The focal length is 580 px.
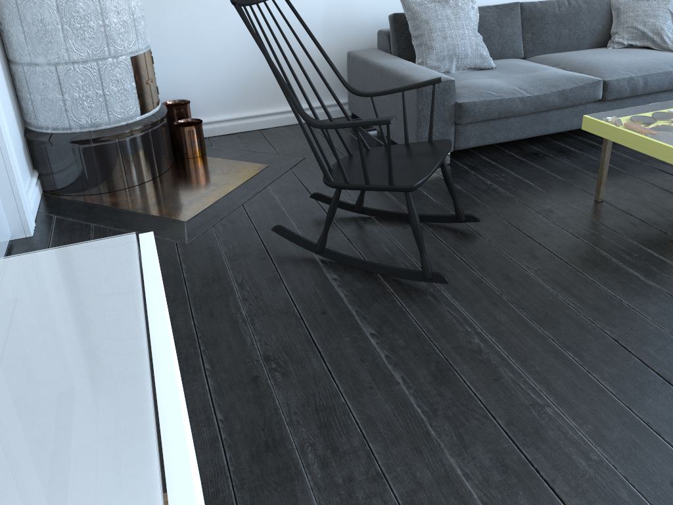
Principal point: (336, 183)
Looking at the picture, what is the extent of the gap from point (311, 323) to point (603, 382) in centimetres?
90

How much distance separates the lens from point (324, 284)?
215cm

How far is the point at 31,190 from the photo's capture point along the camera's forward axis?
2.82 metres

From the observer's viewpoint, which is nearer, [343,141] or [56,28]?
[343,141]

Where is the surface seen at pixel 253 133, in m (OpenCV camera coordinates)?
(-0.55, -0.33, 3.84)

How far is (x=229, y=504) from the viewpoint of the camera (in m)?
1.33

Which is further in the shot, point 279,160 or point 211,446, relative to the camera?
point 279,160

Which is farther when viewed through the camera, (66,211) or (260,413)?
(66,211)

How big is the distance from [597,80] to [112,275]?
843 centimetres

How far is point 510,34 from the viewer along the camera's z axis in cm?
386

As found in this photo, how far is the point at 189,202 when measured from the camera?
9.43 ft

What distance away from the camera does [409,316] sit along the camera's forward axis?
1950 mm

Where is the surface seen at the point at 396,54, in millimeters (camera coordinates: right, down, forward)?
(379, -814, 3647)

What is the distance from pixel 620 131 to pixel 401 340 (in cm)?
133

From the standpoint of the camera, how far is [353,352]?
1.80 m

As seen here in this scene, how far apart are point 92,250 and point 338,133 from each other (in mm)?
8350

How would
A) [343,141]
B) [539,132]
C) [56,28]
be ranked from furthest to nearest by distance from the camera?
[539,132] > [56,28] > [343,141]

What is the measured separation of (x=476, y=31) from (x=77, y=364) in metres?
8.19

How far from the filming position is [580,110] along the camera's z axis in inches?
132

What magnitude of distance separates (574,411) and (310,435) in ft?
2.30

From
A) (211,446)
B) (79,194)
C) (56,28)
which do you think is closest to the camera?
(211,446)

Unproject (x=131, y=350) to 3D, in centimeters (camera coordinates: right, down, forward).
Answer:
(-327, 266, 922)

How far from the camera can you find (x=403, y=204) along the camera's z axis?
2.75m
